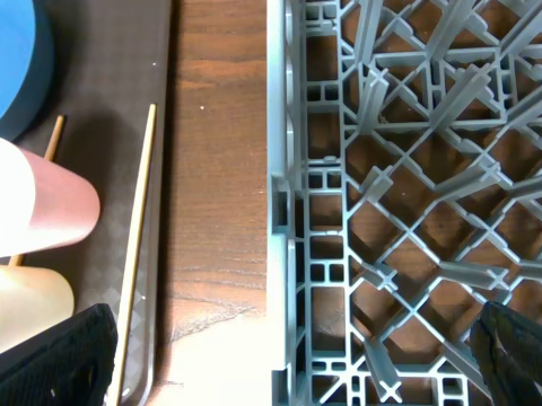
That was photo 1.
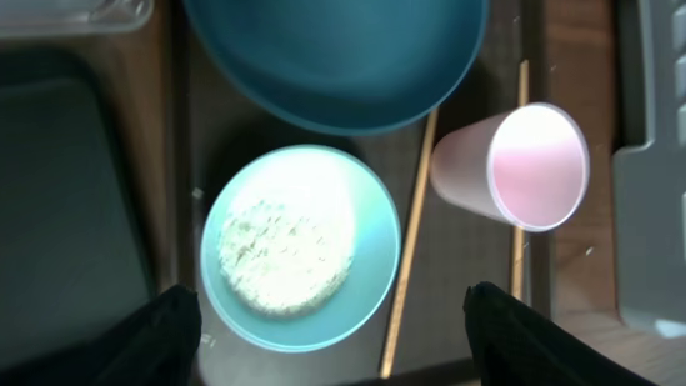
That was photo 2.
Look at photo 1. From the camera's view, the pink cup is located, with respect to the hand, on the left.
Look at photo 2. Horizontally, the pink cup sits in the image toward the right.
